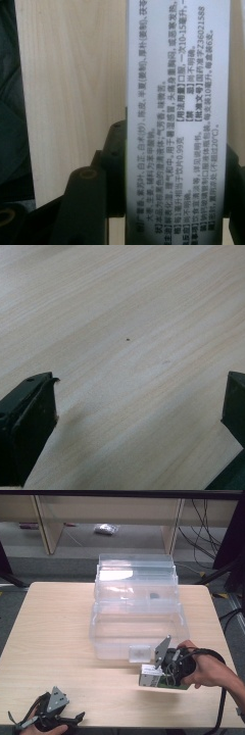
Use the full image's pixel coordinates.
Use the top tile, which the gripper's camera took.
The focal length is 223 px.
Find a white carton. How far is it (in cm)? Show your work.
Position in the image: (178, 102)
Opposite edges: (127, 121), (227, 123)
Apparent size = √((227 − 127)² + (123 − 121)²) = 100 px
Real size ≈ 3.2 cm
Distance = focal length × real size / apparent size = 223 × 3.2 / 100 = 7.1 cm
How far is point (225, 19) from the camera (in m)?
0.067
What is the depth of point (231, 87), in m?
0.209
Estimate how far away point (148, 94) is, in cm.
6.8
